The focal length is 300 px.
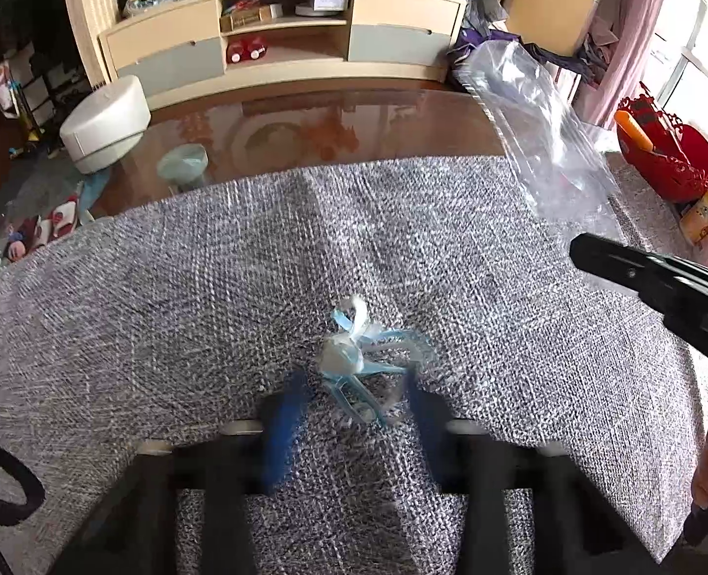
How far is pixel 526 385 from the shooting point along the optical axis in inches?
5.18

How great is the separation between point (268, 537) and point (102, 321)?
139 mm

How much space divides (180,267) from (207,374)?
0.203 feet

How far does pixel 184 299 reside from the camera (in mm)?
137

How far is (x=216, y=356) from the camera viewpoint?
0.126 meters

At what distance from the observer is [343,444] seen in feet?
0.373

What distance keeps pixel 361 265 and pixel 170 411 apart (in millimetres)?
118

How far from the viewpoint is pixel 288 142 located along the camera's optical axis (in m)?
0.205

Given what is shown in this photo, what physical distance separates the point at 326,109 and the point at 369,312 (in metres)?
0.191

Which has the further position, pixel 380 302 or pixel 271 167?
pixel 271 167

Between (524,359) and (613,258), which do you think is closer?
(613,258)

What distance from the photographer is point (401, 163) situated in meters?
0.197

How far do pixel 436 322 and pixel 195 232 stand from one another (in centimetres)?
14.1

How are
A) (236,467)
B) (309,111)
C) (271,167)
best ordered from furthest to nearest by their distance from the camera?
(309,111) > (271,167) > (236,467)

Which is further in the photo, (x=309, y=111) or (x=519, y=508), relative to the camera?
(x=309, y=111)

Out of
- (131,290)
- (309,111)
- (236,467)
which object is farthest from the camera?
(309,111)

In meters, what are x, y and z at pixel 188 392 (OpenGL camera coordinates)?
(-0.075, -0.047, -0.116)

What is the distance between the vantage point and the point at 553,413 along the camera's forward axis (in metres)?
0.125

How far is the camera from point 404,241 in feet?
0.542

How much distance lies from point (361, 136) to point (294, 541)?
254mm

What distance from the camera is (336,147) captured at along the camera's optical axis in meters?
0.204

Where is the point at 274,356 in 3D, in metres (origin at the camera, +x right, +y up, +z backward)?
(-0.035, -0.031, -0.129)

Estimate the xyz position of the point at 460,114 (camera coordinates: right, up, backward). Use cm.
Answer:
(10.5, 17.2, -25.3)
